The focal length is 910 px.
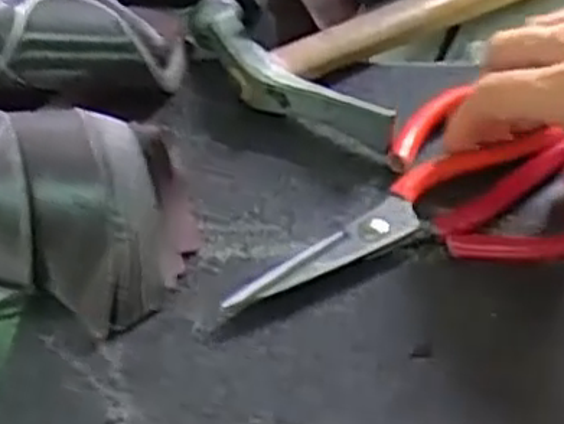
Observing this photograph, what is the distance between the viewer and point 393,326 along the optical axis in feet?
1.165

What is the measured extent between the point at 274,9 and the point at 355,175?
97 millimetres

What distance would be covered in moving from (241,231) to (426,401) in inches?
4.49

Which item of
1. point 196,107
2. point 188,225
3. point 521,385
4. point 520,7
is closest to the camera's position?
point 521,385

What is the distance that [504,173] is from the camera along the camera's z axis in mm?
397

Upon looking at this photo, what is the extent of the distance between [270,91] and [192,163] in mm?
51

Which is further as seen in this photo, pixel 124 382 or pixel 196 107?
pixel 196 107

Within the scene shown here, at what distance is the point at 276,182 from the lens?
1.354 ft

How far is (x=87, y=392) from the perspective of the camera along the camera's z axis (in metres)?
0.349

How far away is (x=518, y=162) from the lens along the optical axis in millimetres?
399

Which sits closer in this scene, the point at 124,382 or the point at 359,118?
the point at 124,382

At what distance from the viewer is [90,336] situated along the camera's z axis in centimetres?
36.8

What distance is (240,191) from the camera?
41.3 cm

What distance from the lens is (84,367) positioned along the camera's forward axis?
35.8 centimetres

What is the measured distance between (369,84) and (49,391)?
0.211 meters

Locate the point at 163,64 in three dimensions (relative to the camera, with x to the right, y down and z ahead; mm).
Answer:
(-59, -74, 458)

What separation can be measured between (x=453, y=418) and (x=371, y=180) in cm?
12.4

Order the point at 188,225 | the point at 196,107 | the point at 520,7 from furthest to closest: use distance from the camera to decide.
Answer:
the point at 520,7, the point at 196,107, the point at 188,225

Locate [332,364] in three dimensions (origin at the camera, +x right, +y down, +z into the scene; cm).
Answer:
(1.9, 5.8, 34.6)

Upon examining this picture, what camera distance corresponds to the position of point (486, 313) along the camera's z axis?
0.356 metres

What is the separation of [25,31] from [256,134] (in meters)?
0.123

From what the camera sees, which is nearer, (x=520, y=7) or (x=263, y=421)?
(x=263, y=421)

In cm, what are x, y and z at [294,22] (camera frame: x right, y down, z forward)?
(0.6, -9.4, 45.1)
